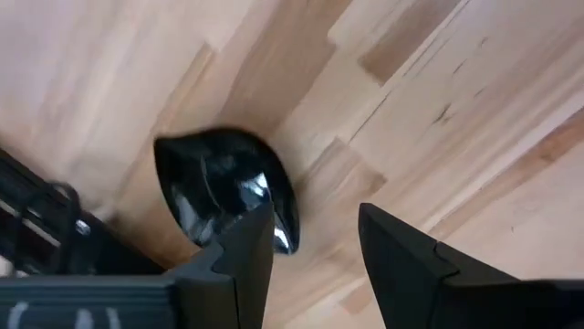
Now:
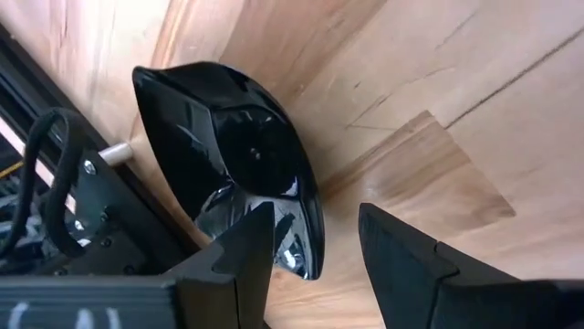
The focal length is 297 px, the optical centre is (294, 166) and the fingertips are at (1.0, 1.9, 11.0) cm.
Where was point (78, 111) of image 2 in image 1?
[62, 186]
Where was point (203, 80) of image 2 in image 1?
[212, 140]
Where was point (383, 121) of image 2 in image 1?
[314, 152]
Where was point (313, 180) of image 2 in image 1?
[287, 185]
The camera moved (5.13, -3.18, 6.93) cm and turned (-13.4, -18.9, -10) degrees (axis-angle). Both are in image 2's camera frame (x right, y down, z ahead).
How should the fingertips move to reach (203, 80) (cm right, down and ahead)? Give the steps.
Same point in image 1: (212, 140)
Lens distortion: small
With the camera's turn undone = (212, 140) rotated by (13.4, 18.9, 10) degrees = (322, 63)
Shift in x = 322 - 203 = 119 px
Pixels from centre = 322 - 294 = 28 px
Depth = (focal length * move right - pixels from centre * move ahead) / shift = (297 * 5.13 - 28 * 6.93) / 119 = (1523.61 - 194.04) / 119 = 1329.57 / 119 = 11.2 cm
Right of the camera = (x - centre x) * depth / focal length = (203 - 294) * 11.2 / 297 = -3.4 cm
Down from the camera = (y - centre y) * depth / focal length = (80 - 166) * 11.2 / 297 = -3.2 cm
Offset = (right, down, depth) - fingertips = (-3.4, -3.2, 11.2) - (1.0, 1.9, 11.0) = (-4.4, -5.1, 0.2) cm
Would closing now pinch that exact spot? no
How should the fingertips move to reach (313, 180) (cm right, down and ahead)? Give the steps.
Same point in image 1: (287, 185)
Lens distortion: small
With the camera's turn undone = (287, 185) rotated by (13.4, 18.9, 10) degrees = (391, 121)
Shift in x = 391 - 313 = 78 px
Pixels from centre = 391 - 294 = 97 px
Depth = (focal length * move right - pixels from centre * move ahead) / shift = (297 * 5.13 - 97 * 6.93) / 78 = (1523.61 - 672.21) / 78 = 851.4 / 78 = 10.9 cm
Right of the camera = (x - centre x) * depth / focal length = (313 - 294) * 10.9 / 297 = 0.7 cm
Down from the camera = (y - centre y) * depth / focal length = (180 - 166) * 10.9 / 297 = 0.5 cm
Offset = (right, down, depth) - fingertips = (0.7, 0.5, 10.9) - (1.0, 1.9, 11.0) = (-0.3, -1.4, -0.1) cm
Would closing now pinch that exact spot? maybe
